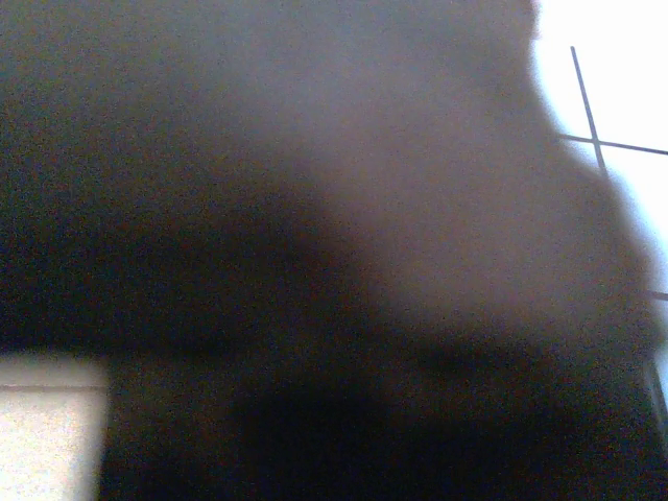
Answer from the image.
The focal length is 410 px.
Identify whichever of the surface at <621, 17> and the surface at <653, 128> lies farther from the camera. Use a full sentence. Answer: Of the surface at <621, 17> and the surface at <653, 128>, the one with the larger depth is the surface at <621, 17>.
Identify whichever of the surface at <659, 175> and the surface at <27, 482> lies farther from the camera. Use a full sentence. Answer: Of the surface at <659, 175> and the surface at <27, 482>, the one with the larger depth is the surface at <659, 175>.
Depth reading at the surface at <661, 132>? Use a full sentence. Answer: From the look of it, the surface at <661, 132> is 25.3 cm from the camera.
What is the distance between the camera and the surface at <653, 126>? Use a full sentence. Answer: From the viewpoint of this photo, the surface at <653, 126> is 25.5 cm away.
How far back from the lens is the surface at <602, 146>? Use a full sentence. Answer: The photo places the surface at <602, 146> at a depth of 24.3 cm.
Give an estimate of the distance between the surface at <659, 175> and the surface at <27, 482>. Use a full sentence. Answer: Measured point to point, the surface at <659, 175> and the surface at <27, 482> are 32.9 cm apart.
